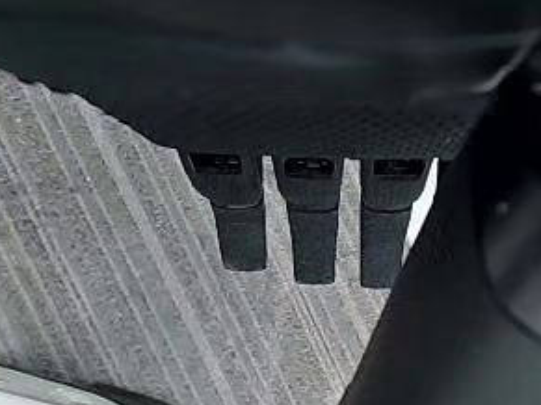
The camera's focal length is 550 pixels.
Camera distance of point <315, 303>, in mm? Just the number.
571
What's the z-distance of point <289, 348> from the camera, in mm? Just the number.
551
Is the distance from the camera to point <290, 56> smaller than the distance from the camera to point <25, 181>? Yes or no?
yes
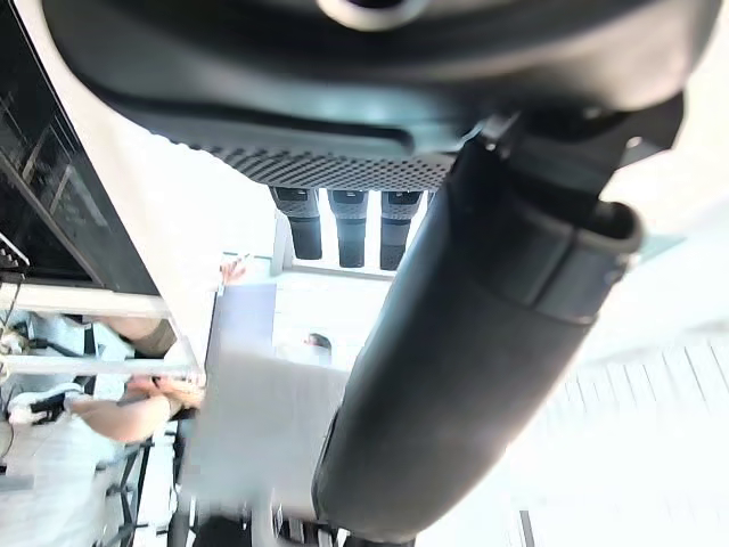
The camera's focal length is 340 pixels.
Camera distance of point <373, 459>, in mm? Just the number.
81
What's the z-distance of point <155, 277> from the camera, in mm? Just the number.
530
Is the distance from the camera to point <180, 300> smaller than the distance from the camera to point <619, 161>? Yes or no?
no
